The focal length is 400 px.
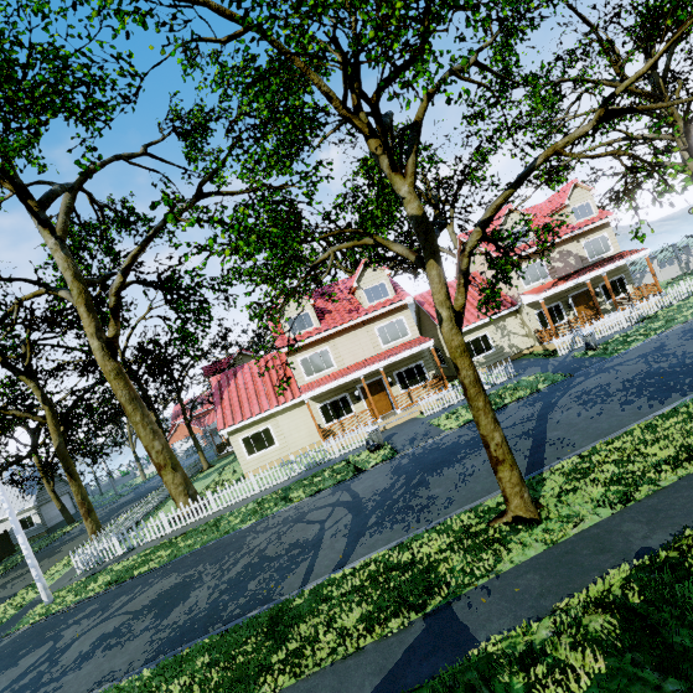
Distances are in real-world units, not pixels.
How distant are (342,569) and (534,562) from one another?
14.6ft

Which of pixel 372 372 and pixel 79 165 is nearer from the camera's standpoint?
pixel 79 165

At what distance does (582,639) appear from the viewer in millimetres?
4429

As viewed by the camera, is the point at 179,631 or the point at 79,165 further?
the point at 179,631

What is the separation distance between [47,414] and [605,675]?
30533 mm

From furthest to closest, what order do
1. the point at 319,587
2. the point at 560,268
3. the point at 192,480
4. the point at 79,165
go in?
the point at 192,480
the point at 560,268
the point at 319,587
the point at 79,165

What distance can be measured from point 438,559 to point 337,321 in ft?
56.9

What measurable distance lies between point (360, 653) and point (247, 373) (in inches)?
848

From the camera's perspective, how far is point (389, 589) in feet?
24.1

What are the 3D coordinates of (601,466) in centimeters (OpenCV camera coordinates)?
(569, 269, 849)

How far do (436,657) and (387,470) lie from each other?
31.4 feet

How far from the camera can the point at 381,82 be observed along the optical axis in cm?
646

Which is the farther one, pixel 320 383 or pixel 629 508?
pixel 320 383

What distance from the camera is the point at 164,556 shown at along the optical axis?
15.8 m

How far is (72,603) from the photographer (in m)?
15.0

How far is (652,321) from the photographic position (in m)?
20.1

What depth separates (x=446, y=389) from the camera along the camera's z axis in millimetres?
20788

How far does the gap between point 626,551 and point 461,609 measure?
8.76 ft

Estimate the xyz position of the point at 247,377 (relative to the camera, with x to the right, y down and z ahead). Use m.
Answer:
(-6.40, 2.08, 26.03)

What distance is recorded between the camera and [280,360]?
1053 inches

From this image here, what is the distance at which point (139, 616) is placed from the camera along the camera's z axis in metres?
11.2

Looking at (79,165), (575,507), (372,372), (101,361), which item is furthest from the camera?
(372,372)

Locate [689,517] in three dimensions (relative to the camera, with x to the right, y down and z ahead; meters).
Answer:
(5.35, 2.67, 5.85)
